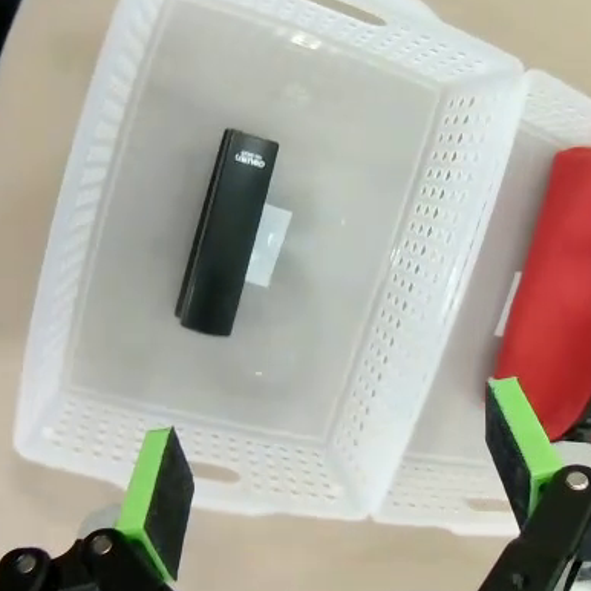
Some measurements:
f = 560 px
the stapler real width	30 mm
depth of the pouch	334 mm
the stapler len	108 mm
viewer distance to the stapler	291 mm
